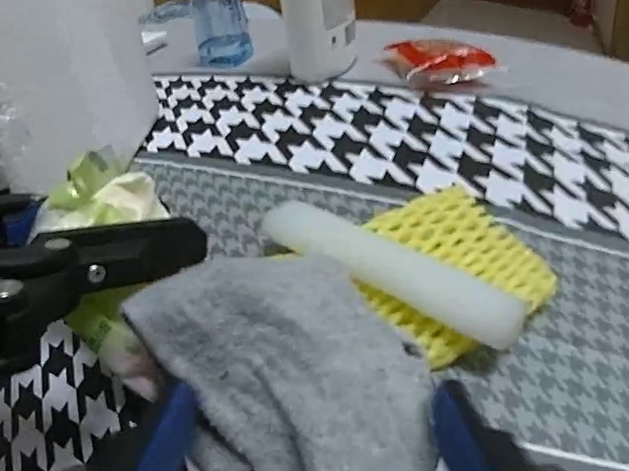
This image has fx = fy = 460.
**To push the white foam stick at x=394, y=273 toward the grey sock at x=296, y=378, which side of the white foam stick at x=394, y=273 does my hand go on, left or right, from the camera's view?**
Right.

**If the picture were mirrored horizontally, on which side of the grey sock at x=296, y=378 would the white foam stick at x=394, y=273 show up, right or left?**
Left.

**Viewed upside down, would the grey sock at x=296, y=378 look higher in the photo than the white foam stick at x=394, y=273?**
Yes.

